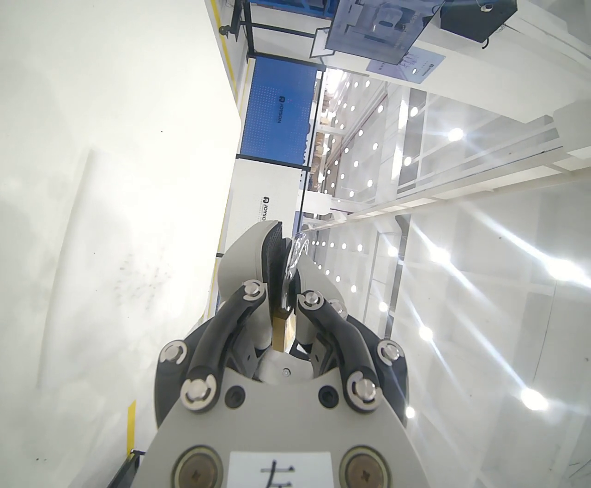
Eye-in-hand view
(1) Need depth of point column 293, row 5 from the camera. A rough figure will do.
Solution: Approximately 7 feet
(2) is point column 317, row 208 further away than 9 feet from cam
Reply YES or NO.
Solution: YES
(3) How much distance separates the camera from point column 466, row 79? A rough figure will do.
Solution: Approximately 8 feet
